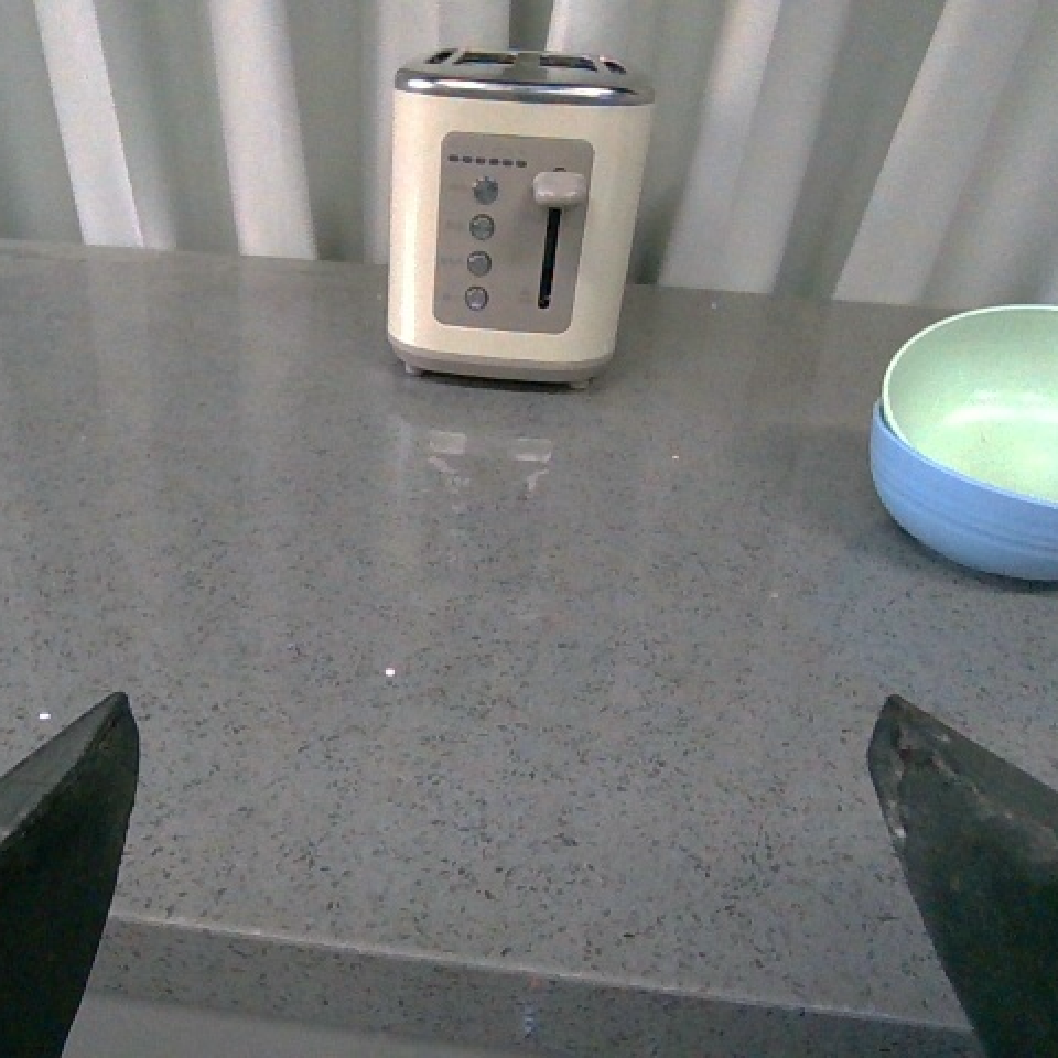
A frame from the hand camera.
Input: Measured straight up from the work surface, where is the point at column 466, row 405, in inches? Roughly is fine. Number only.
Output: 0
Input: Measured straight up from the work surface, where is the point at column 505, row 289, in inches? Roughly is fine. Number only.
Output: 3
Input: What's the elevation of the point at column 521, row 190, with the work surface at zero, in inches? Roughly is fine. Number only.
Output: 5
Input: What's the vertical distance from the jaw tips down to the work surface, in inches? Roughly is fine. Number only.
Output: 6
